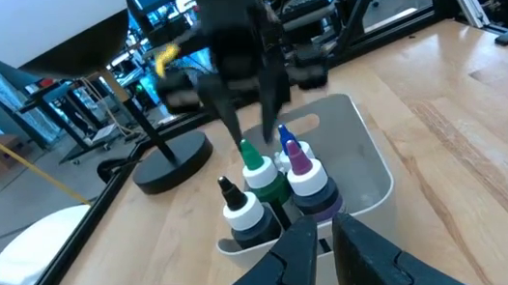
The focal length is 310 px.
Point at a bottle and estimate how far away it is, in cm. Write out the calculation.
Location: (256, 229)
Opposite edges: (225, 217), (260, 202)
Size in pixels = sqrt((260 - 225)**2 + (217 - 202)**2) = 38 px
True size ~ 2.8 cm
Distance = focal length * true size / size in pixels = 310 * 2.8 / 38 = 22.8 cm
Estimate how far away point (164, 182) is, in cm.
53.0
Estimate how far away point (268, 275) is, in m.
0.063
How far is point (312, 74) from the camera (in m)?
0.331
